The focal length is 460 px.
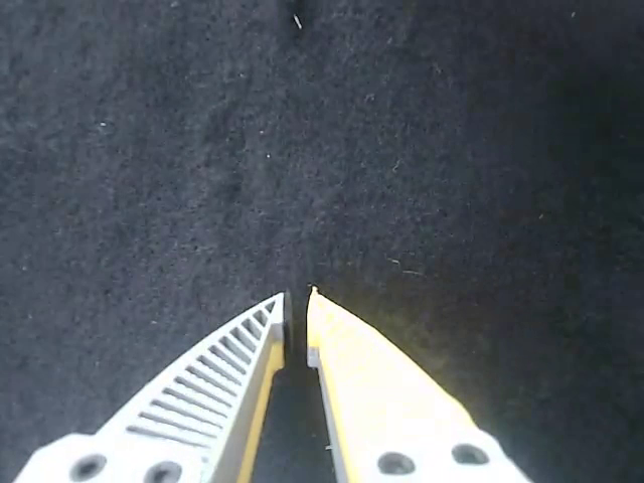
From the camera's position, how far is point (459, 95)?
0.470 feet

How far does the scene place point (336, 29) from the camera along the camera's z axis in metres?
0.147

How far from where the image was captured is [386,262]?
13.3 cm

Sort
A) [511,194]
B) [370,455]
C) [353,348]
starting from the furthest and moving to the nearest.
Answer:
[511,194]
[353,348]
[370,455]

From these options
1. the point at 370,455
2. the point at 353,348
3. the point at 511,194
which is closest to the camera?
the point at 370,455

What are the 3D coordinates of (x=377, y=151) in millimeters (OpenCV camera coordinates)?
(20, -25, 137)

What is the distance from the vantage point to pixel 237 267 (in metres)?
0.135

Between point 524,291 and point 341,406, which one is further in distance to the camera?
point 524,291

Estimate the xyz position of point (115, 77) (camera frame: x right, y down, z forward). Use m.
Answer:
(-0.064, -0.052, 0.150)

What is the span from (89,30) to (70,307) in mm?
90

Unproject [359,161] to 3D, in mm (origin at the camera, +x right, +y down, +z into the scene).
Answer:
(15, -22, 136)

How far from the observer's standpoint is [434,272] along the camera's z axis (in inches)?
5.19

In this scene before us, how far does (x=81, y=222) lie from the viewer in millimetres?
139

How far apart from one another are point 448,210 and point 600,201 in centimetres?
4.7

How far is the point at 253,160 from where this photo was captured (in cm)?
13.8

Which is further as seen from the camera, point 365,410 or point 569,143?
point 569,143

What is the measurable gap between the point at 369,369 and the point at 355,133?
0.072 m

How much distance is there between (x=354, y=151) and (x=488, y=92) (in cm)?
4.7

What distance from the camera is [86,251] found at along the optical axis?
0.138 metres

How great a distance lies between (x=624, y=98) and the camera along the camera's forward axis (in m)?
0.141

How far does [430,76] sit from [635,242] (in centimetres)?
7.9

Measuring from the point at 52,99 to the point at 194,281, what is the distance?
78mm

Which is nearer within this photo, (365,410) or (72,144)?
(365,410)
